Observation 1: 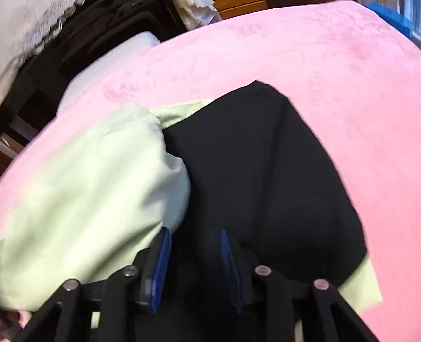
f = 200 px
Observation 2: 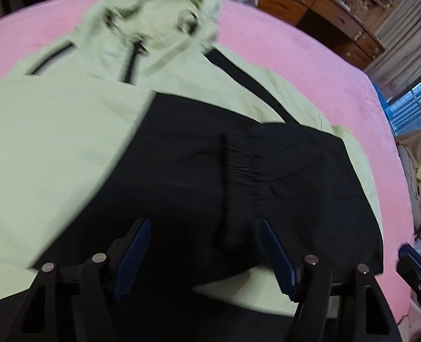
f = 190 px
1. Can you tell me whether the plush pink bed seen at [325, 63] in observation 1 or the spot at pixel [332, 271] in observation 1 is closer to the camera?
the spot at pixel [332, 271] in observation 1
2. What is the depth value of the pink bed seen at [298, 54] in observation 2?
28.3 cm
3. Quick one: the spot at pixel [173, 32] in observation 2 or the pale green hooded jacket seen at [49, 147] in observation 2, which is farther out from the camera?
the spot at pixel [173, 32] in observation 2
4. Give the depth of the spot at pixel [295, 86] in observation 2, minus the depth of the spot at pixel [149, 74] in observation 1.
-13.9 cm
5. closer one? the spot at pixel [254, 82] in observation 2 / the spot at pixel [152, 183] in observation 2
the spot at pixel [152, 183] in observation 2
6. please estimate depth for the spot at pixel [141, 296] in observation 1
6.3 cm
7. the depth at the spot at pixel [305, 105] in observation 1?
22.9 cm
